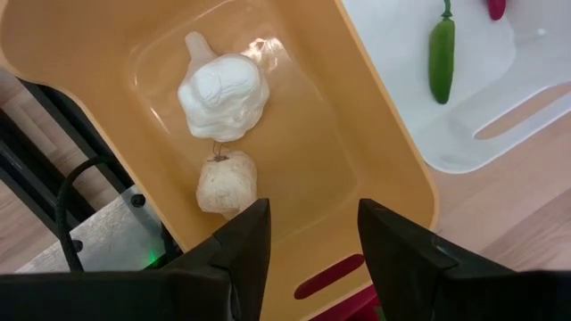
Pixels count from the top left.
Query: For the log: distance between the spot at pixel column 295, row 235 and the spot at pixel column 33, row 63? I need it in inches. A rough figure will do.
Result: 7
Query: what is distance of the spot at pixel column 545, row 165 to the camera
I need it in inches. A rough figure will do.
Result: 9
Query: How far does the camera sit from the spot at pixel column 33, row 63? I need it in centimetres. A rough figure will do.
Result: 14
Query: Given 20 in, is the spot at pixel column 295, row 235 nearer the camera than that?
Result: yes
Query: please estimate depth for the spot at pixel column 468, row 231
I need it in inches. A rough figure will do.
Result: 9
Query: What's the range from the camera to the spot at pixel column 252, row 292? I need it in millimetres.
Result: 76
